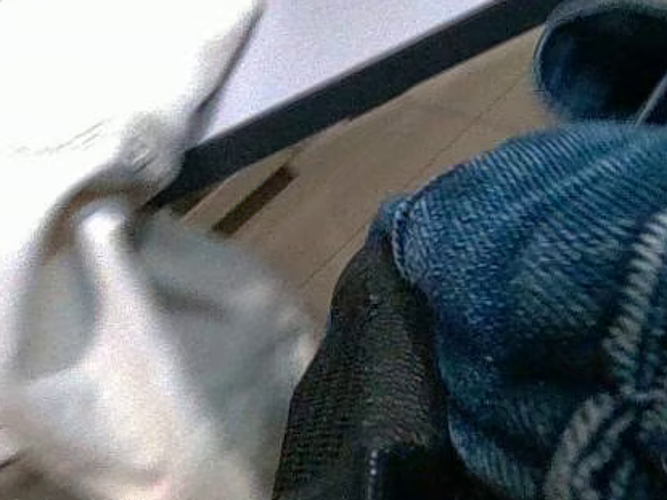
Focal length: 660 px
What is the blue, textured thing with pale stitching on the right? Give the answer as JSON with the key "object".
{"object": "denim fabric"}
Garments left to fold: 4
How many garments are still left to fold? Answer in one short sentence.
There are 4 garments left to fold.
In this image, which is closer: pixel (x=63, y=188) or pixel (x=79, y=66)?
Pixel (x=63, y=188).
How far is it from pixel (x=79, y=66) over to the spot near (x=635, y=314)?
Around 0.253 meters.
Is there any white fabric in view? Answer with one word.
Yes
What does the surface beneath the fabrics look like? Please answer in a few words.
Light brown, wood-like surface
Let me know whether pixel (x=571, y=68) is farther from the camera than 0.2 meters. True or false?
False.
